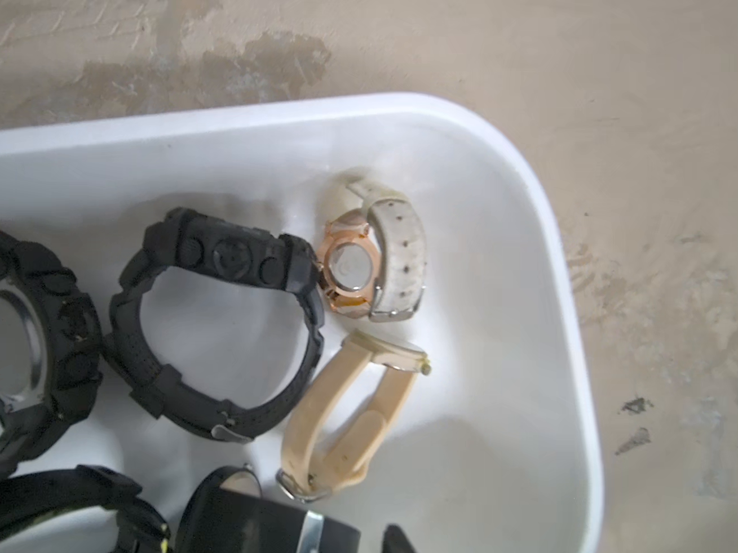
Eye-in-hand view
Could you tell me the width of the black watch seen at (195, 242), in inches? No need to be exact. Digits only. 3
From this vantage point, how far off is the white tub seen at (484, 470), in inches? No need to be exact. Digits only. 6
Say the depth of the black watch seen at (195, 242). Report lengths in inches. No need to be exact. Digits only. 4
